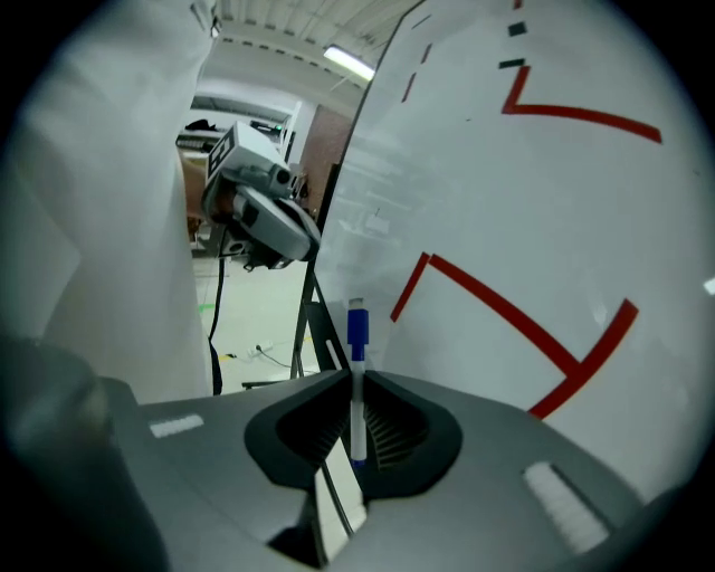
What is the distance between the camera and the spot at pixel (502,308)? 0.088 metres.
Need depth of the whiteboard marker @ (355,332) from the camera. It's about 0.115 metres away.
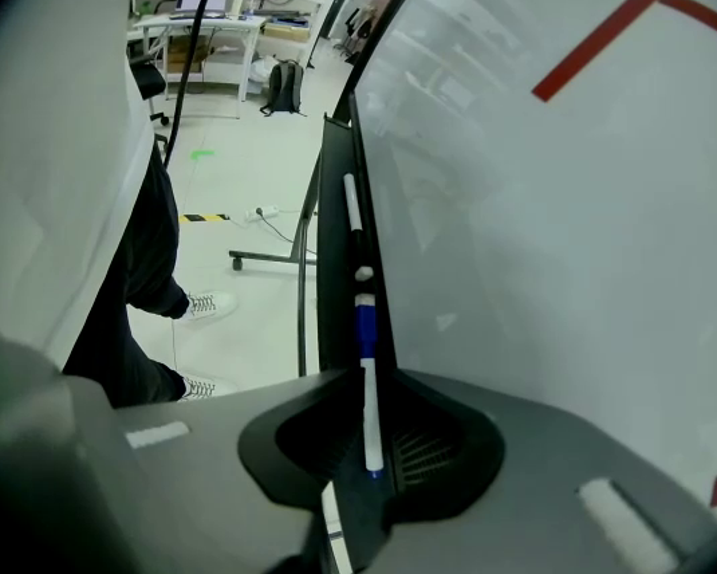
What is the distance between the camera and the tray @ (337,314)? 0.139 metres.
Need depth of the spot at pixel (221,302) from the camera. It's about 0.738 metres away.
